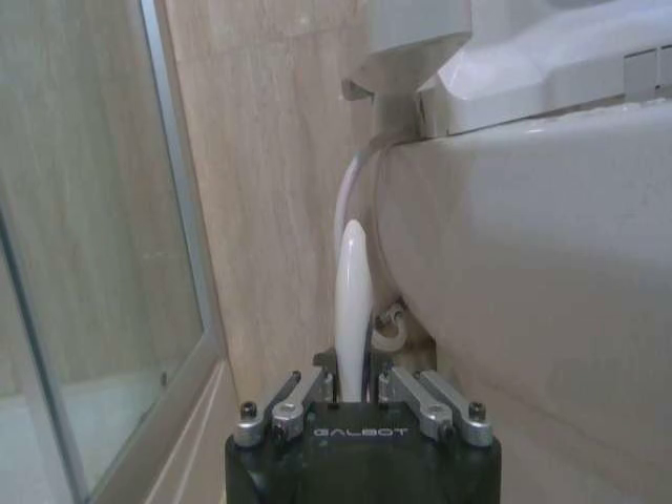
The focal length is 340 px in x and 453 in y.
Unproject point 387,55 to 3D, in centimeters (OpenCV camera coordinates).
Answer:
(3.0, -9.4, 21.1)

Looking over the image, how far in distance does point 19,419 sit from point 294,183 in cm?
50.0

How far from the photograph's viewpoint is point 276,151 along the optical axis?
699mm

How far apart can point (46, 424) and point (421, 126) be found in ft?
1.540

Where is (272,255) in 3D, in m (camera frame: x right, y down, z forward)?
(-0.142, -0.003, 0.733)

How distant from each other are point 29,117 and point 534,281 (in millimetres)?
504

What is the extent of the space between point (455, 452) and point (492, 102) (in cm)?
29.1

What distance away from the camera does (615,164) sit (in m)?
0.173

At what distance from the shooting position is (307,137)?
2.282ft

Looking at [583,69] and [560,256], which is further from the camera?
[583,69]

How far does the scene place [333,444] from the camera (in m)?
0.114

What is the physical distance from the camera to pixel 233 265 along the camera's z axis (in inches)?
28.90

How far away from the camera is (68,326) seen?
15.19 inches

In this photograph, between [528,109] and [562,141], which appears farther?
[528,109]

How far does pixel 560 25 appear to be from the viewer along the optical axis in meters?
0.366

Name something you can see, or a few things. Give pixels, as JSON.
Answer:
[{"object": "toilet brush", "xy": [353, 306]}]

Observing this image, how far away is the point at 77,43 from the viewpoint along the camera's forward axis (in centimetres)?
45.2

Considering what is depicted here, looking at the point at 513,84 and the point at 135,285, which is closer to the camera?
the point at 513,84
